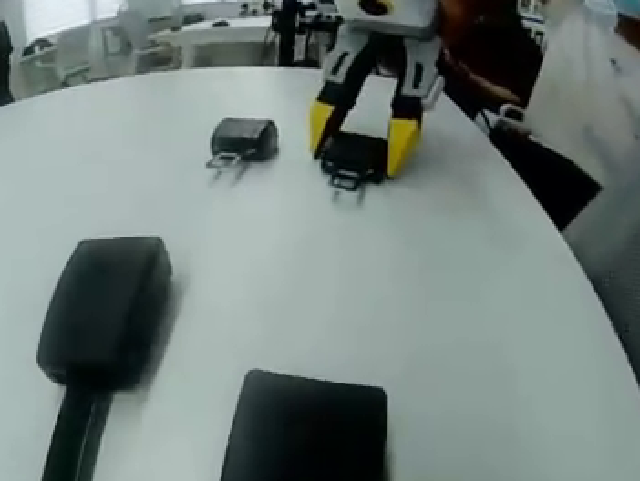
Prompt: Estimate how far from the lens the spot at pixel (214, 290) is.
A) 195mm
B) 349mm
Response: A

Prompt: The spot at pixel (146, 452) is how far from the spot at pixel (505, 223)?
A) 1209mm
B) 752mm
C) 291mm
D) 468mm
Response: C

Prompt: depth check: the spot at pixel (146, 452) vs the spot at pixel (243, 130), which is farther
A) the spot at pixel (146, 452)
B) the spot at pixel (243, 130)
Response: B

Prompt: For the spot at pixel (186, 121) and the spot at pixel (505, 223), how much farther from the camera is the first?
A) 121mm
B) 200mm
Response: A

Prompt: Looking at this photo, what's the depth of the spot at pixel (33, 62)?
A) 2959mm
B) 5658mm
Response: A

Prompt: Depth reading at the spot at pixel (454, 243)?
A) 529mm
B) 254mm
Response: B

